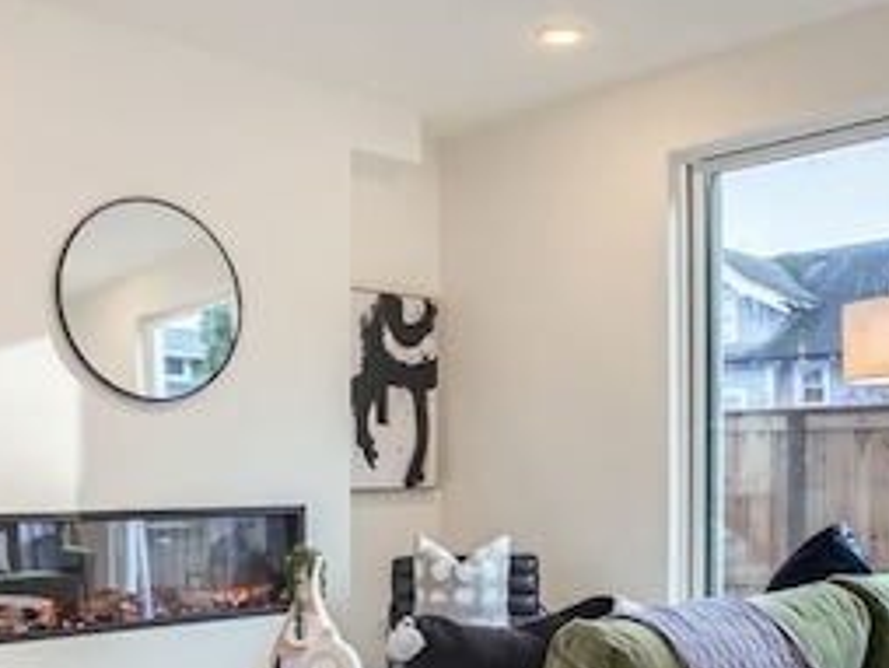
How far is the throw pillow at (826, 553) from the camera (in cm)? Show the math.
Opposite edges: (765, 588), (873, 570)
Actual size ≈ 25.0 cm
Apparent size = √((873 − 765)² + (588 − 570)²) = 109 px
Focal length ≈ 1120 px
Depth = focal length × actual size ÷ apparent size = 1120 × 25.0 ÷ 109 = 256.9 cm
